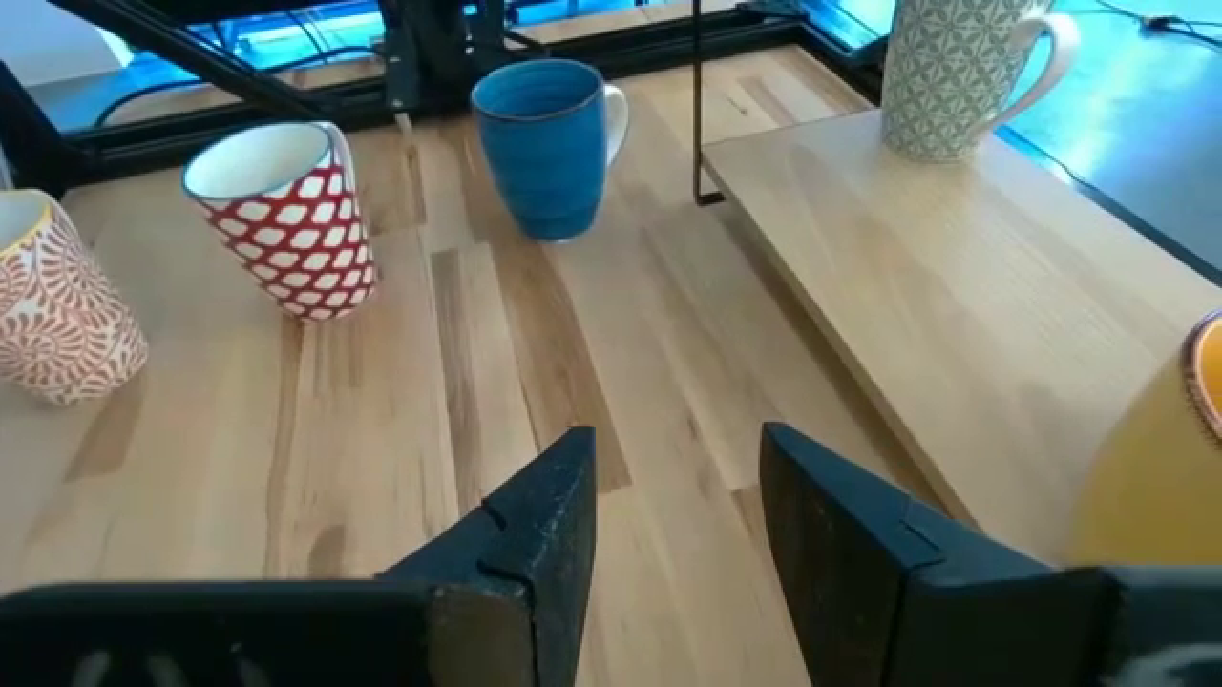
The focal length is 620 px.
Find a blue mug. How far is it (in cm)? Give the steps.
Location: (537, 163)
Edge pixels: (538, 60), (581, 232)
Apparent size = sqrt((581 - 538)^2 + (232 - 60)^2) = 177 px
Real size: about 11.9 cm
Depth = focal length * real size / apparent size = 620 * 11.9 / 177 = 41.7 cm
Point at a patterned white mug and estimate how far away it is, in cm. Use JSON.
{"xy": [961, 39], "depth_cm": 34.6}
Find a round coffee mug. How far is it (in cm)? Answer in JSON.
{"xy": [1152, 497], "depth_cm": 17.5}
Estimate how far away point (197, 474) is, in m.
0.338
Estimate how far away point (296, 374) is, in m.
0.383
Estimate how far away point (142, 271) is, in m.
0.467
